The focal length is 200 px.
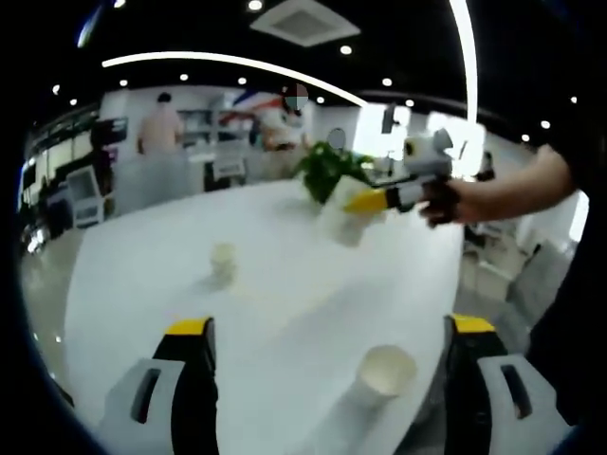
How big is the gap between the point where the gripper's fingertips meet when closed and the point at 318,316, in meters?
0.276

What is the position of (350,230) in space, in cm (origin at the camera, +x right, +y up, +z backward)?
(3.2, 0.3, -25.9)

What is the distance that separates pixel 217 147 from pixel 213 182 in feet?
1.661

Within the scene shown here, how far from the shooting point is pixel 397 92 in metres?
3.939

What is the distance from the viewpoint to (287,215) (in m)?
0.815

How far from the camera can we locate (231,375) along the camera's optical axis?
0.745 feet

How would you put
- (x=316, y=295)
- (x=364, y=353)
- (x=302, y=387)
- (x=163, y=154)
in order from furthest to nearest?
(x=163, y=154) → (x=316, y=295) → (x=364, y=353) → (x=302, y=387)

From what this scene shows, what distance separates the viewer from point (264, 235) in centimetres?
64.0

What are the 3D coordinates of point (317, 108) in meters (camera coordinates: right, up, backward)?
(-0.285, 4.286, -5.992)

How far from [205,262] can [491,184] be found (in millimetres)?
646

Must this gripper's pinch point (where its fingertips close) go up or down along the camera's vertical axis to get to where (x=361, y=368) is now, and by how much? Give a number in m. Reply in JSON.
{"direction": "down", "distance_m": 0.104}

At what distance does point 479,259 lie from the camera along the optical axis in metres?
2.340

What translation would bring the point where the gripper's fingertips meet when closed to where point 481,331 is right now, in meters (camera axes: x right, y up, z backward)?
(0.084, 0.000, 0.052)

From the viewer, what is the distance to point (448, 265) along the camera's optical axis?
24.01 inches

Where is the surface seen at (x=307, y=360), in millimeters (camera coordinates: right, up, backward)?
(-29, -207, -282)

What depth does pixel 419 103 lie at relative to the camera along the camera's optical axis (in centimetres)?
428.8

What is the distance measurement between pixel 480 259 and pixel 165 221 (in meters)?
3.434

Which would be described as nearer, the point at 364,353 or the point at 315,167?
the point at 364,353

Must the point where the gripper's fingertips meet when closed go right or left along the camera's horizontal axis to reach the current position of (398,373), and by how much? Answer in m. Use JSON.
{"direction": "right", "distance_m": 0.091}

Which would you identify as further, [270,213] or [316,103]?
[316,103]

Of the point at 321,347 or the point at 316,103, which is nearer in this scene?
the point at 321,347

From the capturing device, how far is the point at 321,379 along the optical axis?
252 mm

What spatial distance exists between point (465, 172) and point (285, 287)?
18.037ft

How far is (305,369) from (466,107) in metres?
5.479

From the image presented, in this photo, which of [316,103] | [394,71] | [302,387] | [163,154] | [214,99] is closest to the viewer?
[302,387]

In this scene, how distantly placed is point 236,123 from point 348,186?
5.454 meters

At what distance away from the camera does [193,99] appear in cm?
320.0
